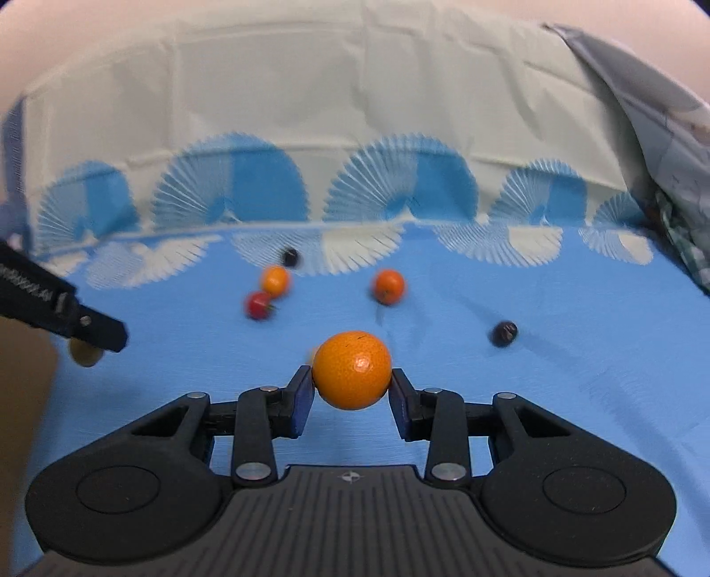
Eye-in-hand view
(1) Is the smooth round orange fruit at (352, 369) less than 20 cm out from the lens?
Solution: Yep
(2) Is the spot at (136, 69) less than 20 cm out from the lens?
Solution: Nope
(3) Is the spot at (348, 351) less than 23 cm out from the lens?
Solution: Yep
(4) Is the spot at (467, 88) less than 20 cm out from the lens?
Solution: Nope
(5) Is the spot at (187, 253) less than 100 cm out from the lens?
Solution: Yep
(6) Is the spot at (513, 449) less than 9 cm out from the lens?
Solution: Yep
